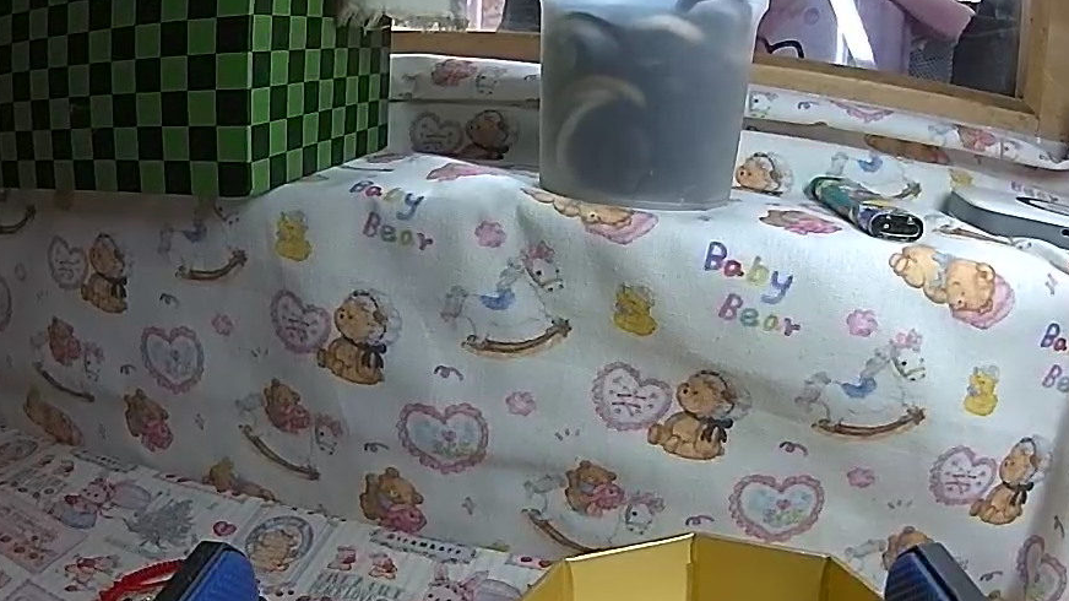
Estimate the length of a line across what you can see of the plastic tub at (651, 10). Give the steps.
Real span ≈ 7.7 cm
Edges: (542, 52), (750, 71)
Span in the image = √((750 − 542)² + (71 − 52)²) = 209 px
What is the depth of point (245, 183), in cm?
24.7
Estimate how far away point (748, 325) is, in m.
0.250
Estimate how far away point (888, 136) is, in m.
0.334
